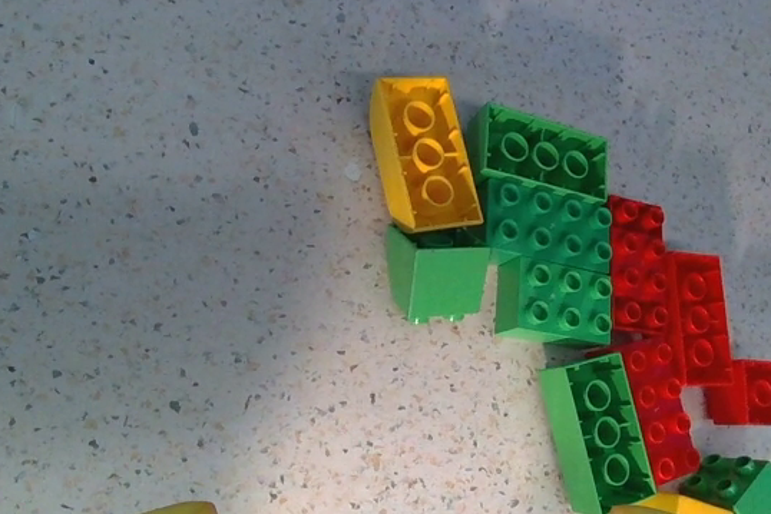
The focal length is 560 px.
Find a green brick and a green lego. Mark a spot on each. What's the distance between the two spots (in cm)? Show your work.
Green brick: at (549, 302), depth ≈ 23.6 cm
Green lego: at (596, 434), depth ≈ 23.2 cm
Gap in the image plane ≈ 5.8 cm
Depth gap = 23.6 - 23.2 = 0.4 cm
Straight-line distance = √(gap in the image plane² + depth gap²) = √(5.8² + 0.4²) = 5.8 cm
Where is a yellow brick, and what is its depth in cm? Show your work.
Position in the image: (427, 183)
Edge pixels: (404, 79), (438, 228)
Apparent size = √((438 - 404)² + (228 - 79)²) = 153 px
Real size ≈ 6.2 cm
Distance = focal length · real size / apparent size = 560 · 6.2 / 153 = 22.7 cm
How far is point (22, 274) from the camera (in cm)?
18.5
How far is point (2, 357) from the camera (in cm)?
17.9
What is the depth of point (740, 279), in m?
0.31
